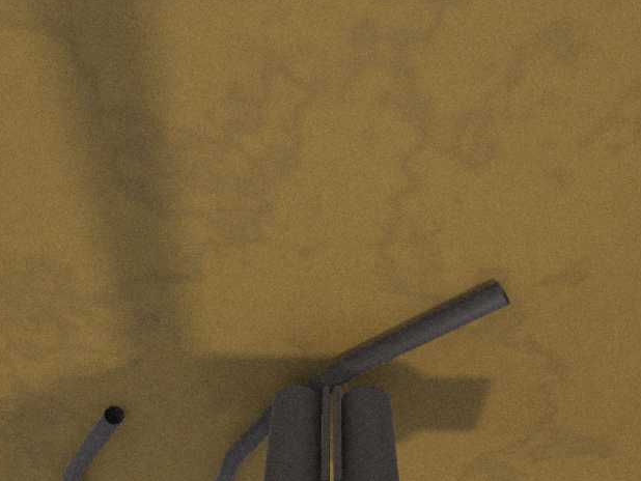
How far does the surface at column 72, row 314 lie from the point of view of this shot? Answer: 0.115 m
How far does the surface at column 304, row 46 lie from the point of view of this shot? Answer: 0.077 m
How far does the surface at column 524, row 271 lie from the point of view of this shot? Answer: 0.105 m
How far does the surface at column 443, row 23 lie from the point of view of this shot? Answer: 0.075 m
